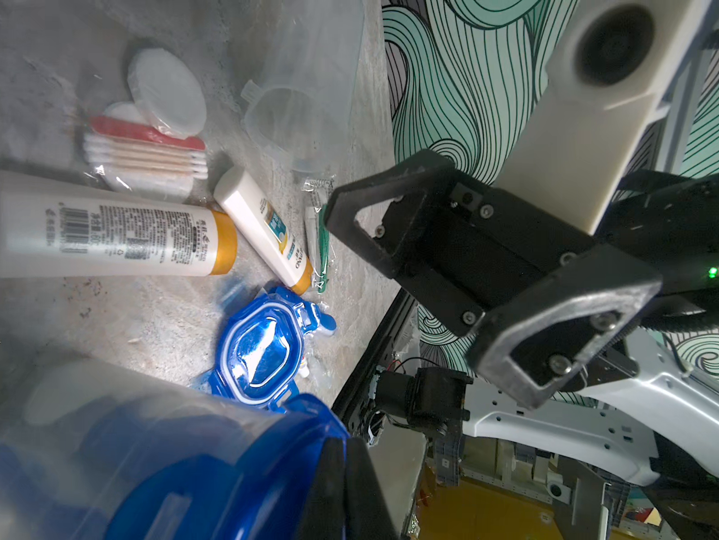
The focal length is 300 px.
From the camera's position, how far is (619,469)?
342 mm

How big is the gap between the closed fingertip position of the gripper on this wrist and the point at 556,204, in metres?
0.14

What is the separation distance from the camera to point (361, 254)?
14.9 cm

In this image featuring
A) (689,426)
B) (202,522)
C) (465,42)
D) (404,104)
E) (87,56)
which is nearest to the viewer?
(202,522)

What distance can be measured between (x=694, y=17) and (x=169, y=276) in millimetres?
258

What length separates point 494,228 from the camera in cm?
15.6

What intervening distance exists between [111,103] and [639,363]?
375mm

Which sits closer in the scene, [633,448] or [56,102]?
[56,102]

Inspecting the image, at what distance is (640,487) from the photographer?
0.34 meters

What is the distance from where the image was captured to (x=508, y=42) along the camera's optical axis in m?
0.52

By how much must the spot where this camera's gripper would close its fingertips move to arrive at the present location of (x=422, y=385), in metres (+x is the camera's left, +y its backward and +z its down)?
(-0.099, -0.362, 0.110)

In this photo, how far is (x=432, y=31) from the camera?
543 millimetres

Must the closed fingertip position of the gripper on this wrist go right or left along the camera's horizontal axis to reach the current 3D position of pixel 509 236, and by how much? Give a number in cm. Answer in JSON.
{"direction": "right", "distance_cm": 7.8}

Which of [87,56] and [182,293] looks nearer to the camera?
[87,56]

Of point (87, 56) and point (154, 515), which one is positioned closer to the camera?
point (154, 515)

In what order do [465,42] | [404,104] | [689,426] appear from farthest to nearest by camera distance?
[404,104] → [465,42] → [689,426]

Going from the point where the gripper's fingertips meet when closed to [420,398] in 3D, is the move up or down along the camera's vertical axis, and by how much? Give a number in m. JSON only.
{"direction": "down", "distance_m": 0.125}

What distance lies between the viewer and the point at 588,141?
0.442 feet

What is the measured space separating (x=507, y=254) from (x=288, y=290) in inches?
7.69

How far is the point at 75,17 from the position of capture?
14.1cm

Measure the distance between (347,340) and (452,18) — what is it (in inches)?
20.83

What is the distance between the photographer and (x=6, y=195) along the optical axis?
0.11m

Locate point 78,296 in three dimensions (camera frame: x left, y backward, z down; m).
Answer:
(0.145, -0.145, 0.013)

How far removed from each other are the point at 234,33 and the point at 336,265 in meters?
0.24

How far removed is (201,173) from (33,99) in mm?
85

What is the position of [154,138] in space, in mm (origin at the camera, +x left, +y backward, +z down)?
(124, -175, -74)

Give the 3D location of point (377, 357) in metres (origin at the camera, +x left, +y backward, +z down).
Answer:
(-0.029, -0.518, 0.141)
